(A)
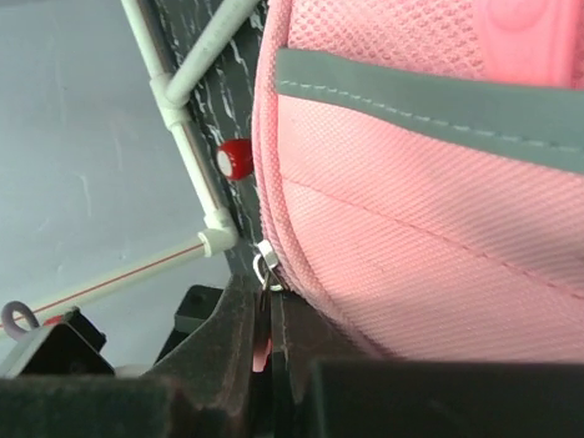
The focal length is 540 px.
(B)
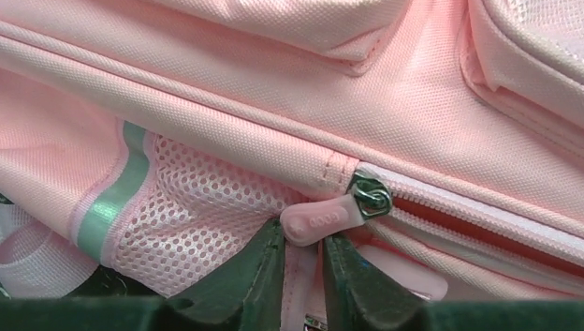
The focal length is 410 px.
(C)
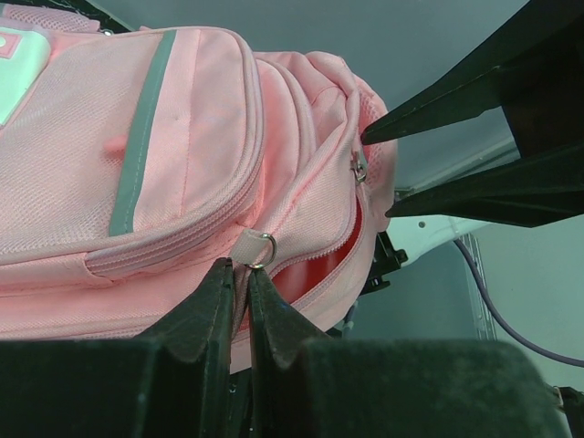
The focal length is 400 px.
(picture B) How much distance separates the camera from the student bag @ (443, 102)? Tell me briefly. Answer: 0.123 meters.
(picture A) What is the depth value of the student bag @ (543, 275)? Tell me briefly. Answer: The student bag @ (543, 275) sits about 0.100 meters away.
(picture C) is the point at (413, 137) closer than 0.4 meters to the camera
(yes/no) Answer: no
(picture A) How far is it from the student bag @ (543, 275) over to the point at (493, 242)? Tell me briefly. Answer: Best guess: 0.010 meters.
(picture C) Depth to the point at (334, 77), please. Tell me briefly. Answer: Approximately 0.221 meters.
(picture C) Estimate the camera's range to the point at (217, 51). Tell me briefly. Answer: Estimated at 0.245 meters.
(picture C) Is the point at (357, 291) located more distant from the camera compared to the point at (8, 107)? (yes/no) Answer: no
